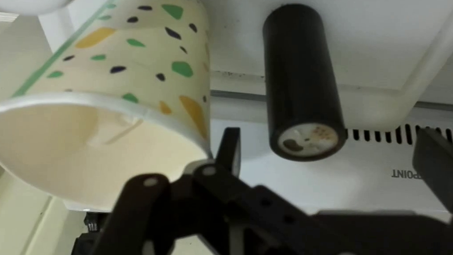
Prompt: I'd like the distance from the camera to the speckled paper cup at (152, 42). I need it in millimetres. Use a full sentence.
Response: Measured from the camera, the speckled paper cup at (152, 42) is 145 millimetres away.

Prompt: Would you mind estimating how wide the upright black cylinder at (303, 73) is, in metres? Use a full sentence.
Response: The physical width of the upright black cylinder at (303, 73) comes out to 0.037 metres.

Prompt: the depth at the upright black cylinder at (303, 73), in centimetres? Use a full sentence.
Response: Along the camera's viewing axis, the upright black cylinder at (303, 73) is 16.7 centimetres out.

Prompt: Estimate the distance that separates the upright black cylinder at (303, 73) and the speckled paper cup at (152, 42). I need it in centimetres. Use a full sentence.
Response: Measured point to point, the upright black cylinder at (303, 73) and the speckled paper cup at (152, 42) are 7.4 centimetres apart.

